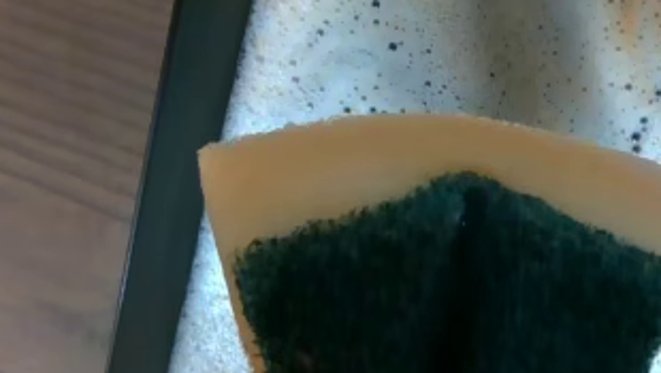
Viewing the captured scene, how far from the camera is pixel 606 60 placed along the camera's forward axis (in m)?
0.179

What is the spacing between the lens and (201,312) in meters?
0.219

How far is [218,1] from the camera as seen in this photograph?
0.650 ft

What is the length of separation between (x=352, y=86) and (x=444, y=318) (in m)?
0.127

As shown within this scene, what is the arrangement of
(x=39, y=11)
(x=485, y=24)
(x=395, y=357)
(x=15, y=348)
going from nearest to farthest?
1. (x=395, y=357)
2. (x=485, y=24)
3. (x=39, y=11)
4. (x=15, y=348)

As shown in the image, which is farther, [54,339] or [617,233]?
[54,339]

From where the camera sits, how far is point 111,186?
225 millimetres

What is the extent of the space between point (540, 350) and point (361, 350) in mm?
21

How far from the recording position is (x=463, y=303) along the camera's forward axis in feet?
0.250

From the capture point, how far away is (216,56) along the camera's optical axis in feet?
0.662

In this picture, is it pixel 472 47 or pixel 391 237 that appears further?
pixel 472 47

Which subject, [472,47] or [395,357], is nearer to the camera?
[395,357]

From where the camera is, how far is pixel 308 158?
8.6cm

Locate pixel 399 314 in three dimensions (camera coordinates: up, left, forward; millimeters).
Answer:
(-14, -8, 76)

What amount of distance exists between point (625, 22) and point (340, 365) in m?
0.140

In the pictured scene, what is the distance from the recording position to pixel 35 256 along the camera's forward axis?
0.236m

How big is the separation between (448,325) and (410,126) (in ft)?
0.086

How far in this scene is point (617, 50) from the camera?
0.582ft

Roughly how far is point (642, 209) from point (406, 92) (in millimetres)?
116

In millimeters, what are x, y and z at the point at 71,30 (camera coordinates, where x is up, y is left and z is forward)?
(45, 74, 217)

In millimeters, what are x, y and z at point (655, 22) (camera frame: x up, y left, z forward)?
(43, -85, 174)

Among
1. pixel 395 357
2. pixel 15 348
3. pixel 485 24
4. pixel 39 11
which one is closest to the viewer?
pixel 395 357
